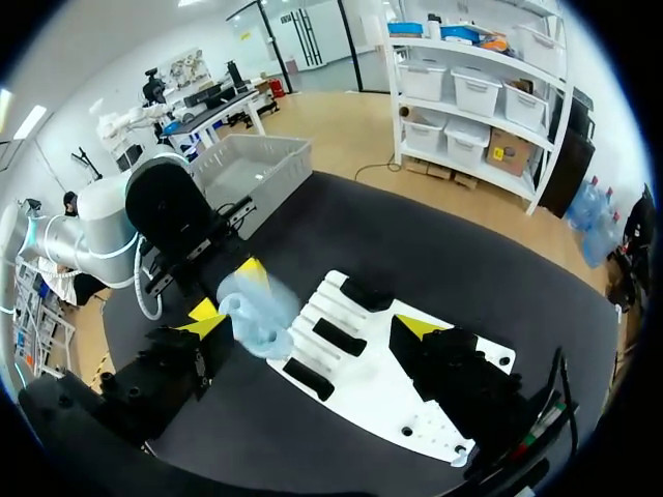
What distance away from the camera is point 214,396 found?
23.1 centimetres

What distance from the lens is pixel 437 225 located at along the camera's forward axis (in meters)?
0.32

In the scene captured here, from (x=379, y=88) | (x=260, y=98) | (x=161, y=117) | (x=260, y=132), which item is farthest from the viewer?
(x=260, y=98)

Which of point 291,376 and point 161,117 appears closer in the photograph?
point 291,376

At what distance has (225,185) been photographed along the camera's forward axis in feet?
1.81

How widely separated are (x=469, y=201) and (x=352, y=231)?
1341 mm

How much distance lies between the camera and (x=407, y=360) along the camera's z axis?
8.1 cm

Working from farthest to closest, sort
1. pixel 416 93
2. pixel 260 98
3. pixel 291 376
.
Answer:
pixel 260 98 > pixel 416 93 > pixel 291 376

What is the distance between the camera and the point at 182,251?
0.552 feet

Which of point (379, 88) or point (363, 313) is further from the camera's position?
point (379, 88)

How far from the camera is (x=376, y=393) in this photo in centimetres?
19.8

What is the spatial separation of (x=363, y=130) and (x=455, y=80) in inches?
52.63

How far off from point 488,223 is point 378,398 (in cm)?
139.2

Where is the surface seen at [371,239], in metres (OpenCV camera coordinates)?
(0.082, -0.003, 0.336)

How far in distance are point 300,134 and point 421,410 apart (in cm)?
259.9

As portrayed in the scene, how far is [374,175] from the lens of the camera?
158.7 centimetres

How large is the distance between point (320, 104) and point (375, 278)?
10.967ft

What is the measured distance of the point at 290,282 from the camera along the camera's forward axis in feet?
1.06

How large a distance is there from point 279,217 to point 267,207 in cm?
3.0

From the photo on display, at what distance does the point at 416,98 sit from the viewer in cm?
107.2

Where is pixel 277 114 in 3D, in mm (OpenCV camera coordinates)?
(-656, -2008, 2990)

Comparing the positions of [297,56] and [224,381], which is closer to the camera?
[224,381]

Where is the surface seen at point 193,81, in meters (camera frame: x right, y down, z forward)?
(-2.375, -3.044, 2.785)
